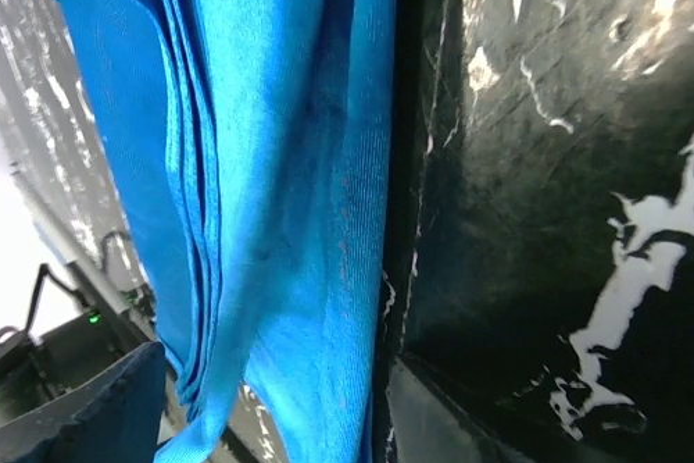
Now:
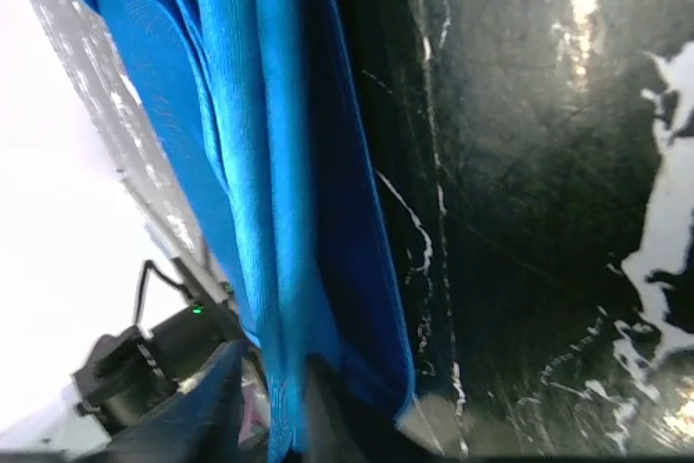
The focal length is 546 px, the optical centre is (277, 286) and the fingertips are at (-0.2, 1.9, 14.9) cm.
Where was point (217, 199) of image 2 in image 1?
[153, 208]
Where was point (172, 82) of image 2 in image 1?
[133, 87]
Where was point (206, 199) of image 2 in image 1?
[143, 207]
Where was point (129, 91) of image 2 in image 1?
[55, 92]
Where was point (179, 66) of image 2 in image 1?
[148, 72]
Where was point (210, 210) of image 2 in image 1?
[145, 218]
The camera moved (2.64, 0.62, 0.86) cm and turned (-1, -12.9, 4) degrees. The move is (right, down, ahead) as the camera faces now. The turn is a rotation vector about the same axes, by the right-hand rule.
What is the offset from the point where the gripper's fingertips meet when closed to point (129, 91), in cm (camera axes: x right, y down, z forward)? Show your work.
Match in image 1: (55, 92)
Lens distortion: small
Without the rotation = (55, 92) rotated by (1, 12.9, -4) degrees = (175, 105)
Disparity in x = 175 - 129 = 46 px
Pixels from centre = 175 - 277 = -102 px
Depth = (focal length × move right - pixels from centre × move ahead) / disparity = (546 × 2.64 - (-102) × 0.86) / 46 = (1441.44 - (-87.72)) / 46 = 1529.16 / 46 = 33.2 cm
Right of the camera = (x - centre x) × depth / focal length = (129 - 277) × 33.2 / 546 = -9.0 cm
Down from the camera = (y - centre y) × depth / focal length = (91 - 286) × 33.2 / 546 = -11.9 cm
From the fingertips = (right, down, depth) - fingertips = (-9.0, -11.9, 33.2) - (-0.2, 1.9, 14.9) = (-8.8, -13.8, 18.3) cm
Would closing now pinch that exact spot? no
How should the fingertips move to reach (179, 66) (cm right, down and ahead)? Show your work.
Match in image 1: (148, 72)
Lens distortion: small
Without the rotation = (148, 72) rotated by (1, 12.9, -4) degrees = (258, 73)
Disparity in x = 258 - 179 = 79 px
Pixels from centre = 258 - 277 = -19 px
Depth = (focal length × move right - pixels from centre × move ahead) / disparity = (546 × 2.64 - (-19) × 0.86) / 79 = (1441.44 - (-16.34)) / 79 = 1457.78 / 79 = 18.5 cm
Right of the camera = (x - centre x) × depth / focal length = (179 - 277) × 18.5 / 546 = -3.3 cm
Down from the camera = (y - centre y) × depth / focal length = (66 - 286) × 18.5 / 546 = -7.5 cm
From the fingertips = (right, down, depth) - fingertips = (-3.3, -7.5, 18.5) - (-0.2, 1.9, 14.9) = (-3.1, -9.4, 3.6) cm
Would closing now pinch that exact spot? no
